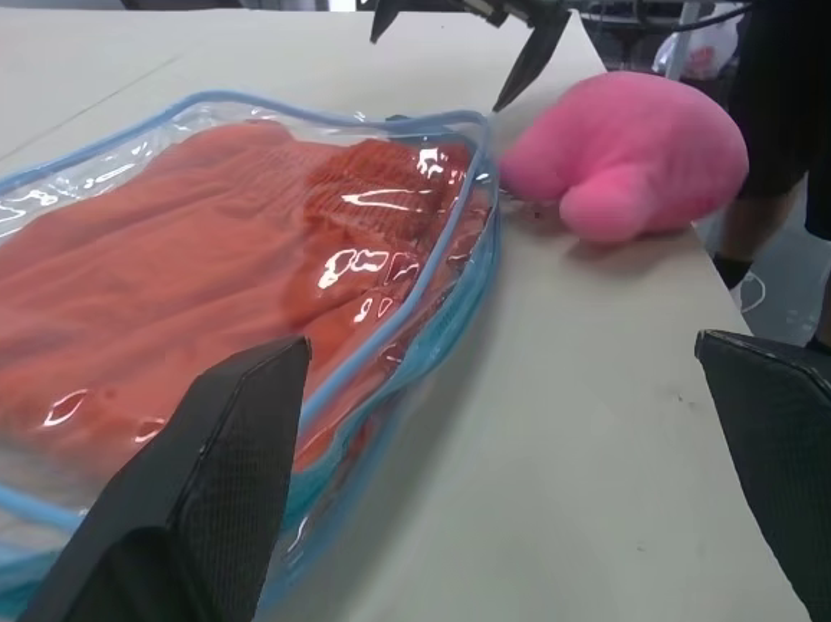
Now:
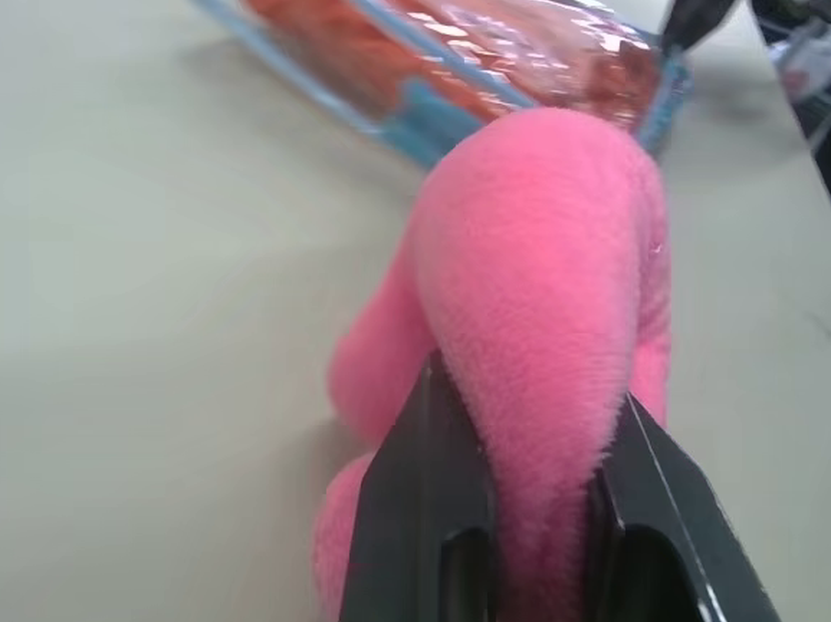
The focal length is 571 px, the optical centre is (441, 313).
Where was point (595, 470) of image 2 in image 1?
out of view
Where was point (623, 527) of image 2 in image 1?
on the gripper
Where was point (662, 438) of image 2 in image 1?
on the gripper
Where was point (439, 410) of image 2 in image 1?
on the gripper
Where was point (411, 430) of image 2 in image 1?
on the gripper
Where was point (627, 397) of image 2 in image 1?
on the gripper
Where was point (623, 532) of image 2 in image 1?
on the gripper
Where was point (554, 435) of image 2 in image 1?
out of view
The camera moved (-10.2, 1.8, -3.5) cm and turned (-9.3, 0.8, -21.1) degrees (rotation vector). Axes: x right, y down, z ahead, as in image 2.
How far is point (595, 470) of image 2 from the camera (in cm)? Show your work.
In image 1: out of view, so can't triangulate
Estimated depth: about 6.0 cm
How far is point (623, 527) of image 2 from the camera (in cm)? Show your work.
In image 1: it moves with the camera, so can't triangulate
Estimated depth: about 5.5 cm
